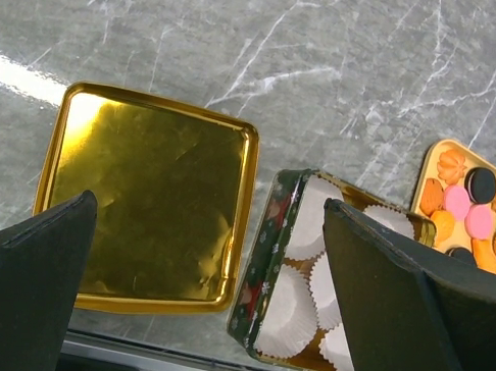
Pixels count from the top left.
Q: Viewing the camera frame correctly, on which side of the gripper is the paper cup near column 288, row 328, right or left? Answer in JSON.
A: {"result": "right"}
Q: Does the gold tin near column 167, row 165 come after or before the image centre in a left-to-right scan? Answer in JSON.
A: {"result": "before"}
